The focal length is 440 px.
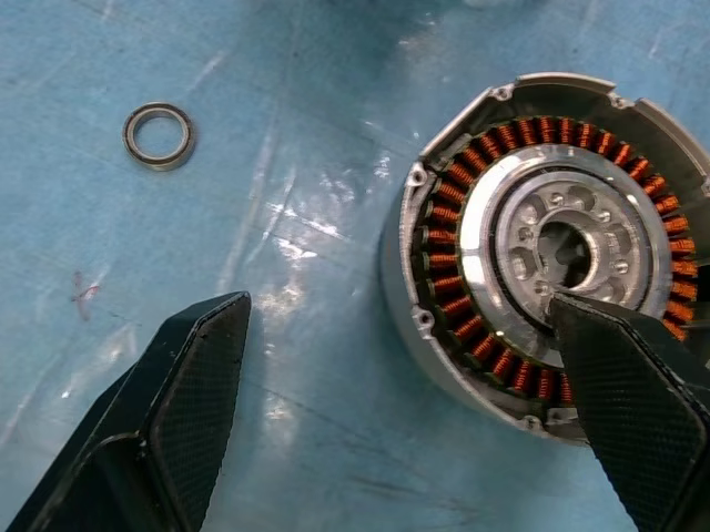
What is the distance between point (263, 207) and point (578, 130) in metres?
0.089

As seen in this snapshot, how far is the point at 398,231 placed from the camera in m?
0.102

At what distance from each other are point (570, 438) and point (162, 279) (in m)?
0.106

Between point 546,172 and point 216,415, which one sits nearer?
point 216,415

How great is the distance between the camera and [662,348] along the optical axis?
6.8cm

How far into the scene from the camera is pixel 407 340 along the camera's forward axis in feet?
0.354

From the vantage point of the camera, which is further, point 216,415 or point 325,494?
point 325,494

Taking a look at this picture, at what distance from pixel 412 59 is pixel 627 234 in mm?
84

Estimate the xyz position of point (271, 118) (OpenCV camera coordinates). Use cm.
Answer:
(-2.4, -4.5, 12.9)

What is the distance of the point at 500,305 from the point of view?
10.3 cm

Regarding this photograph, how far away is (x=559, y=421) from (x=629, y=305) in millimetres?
34

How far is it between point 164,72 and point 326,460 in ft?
0.388

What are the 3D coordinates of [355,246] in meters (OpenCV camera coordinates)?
(0.001, -0.007, 0.125)

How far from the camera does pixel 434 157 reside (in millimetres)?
110

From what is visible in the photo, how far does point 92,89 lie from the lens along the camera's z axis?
121 mm

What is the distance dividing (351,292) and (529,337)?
4.7cm

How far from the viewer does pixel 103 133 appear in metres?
0.119

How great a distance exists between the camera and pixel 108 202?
116mm

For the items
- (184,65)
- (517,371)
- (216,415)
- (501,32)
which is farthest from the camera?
(501,32)

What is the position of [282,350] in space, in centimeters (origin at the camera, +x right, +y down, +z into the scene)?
(-1.8, 2.1, 11.6)

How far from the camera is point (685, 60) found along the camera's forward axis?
0.534 feet

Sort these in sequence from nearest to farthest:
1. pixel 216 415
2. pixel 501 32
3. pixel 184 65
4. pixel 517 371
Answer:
pixel 216 415
pixel 517 371
pixel 184 65
pixel 501 32

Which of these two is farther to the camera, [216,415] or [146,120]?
[146,120]
